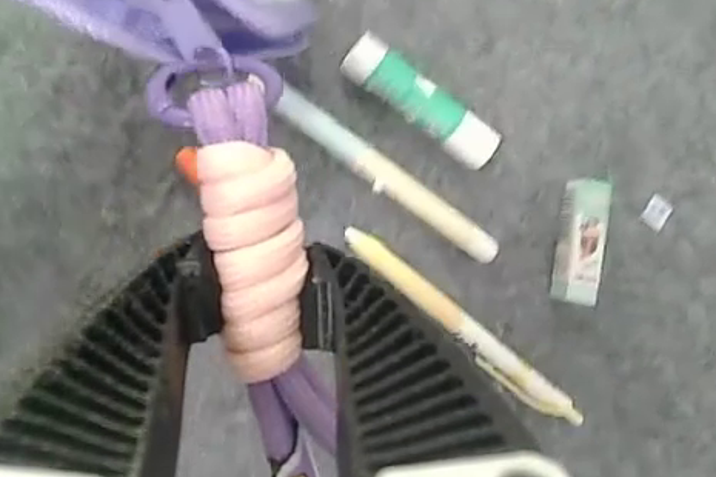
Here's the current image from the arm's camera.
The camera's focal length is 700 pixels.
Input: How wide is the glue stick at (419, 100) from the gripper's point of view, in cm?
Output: 2.1 cm
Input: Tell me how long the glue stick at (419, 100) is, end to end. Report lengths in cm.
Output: 8.6 cm
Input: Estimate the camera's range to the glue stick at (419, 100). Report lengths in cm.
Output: 33.8 cm
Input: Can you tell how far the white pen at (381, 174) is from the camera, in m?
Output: 0.333 m
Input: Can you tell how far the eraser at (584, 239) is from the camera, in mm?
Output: 336 mm
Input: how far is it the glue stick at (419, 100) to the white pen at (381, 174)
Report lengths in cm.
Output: 4.1 cm
